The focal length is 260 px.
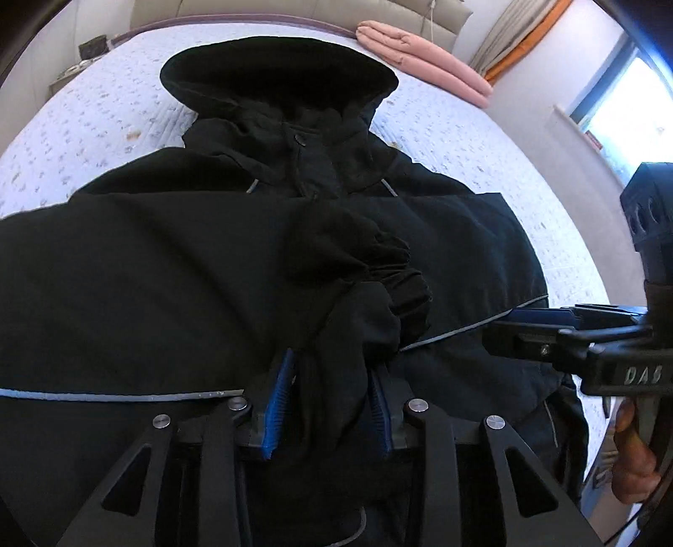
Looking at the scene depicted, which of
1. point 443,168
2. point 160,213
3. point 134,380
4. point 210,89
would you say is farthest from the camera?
point 443,168

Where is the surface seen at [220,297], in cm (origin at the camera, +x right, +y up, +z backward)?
(-5.9, -0.5, -12.6)

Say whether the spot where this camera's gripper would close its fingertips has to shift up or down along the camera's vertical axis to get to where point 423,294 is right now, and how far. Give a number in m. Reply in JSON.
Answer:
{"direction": "up", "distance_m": 0.032}

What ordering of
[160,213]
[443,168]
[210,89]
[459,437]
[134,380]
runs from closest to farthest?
[459,437] → [134,380] → [160,213] → [210,89] → [443,168]

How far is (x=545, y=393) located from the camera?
0.557ft

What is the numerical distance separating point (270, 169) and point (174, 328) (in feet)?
0.460

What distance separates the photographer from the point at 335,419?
92 millimetres

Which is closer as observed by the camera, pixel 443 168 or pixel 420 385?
pixel 420 385

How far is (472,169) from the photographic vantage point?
0.390m

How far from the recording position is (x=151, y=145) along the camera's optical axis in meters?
0.188

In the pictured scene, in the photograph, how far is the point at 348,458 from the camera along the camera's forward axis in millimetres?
109

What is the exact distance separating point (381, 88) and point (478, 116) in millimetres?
877

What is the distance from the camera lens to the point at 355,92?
26.2cm

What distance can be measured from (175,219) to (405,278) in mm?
134

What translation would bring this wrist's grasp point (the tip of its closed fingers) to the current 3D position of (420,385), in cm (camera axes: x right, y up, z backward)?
(5.5, -2.6, -1.9)

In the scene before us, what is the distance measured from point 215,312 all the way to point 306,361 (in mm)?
55

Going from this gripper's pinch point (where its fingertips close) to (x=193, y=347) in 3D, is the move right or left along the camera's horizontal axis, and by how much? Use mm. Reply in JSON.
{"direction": "left", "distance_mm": 70}

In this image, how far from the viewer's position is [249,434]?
6.4 cm

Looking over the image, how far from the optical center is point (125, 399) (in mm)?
90

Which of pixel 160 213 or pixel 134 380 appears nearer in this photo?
pixel 134 380

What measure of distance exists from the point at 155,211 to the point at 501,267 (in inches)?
11.18

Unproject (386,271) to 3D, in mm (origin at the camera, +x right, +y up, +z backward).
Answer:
(28, 9, -136)

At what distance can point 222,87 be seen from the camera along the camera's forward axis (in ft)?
0.678

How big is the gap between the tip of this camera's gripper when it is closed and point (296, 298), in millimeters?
35

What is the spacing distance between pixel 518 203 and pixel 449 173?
22.0 centimetres

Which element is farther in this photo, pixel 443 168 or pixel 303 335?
pixel 443 168

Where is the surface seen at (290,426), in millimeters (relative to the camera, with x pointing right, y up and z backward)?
(-20, -64, -107)
